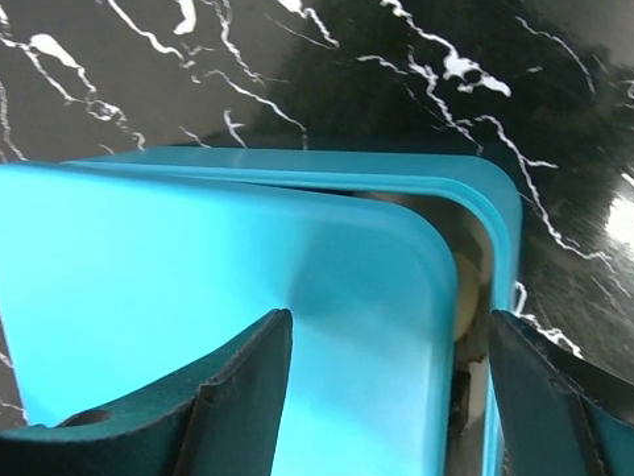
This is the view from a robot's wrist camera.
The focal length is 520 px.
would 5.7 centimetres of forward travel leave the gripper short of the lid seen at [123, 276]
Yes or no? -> no
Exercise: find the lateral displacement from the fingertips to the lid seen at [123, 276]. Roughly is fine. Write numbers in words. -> left nine centimetres
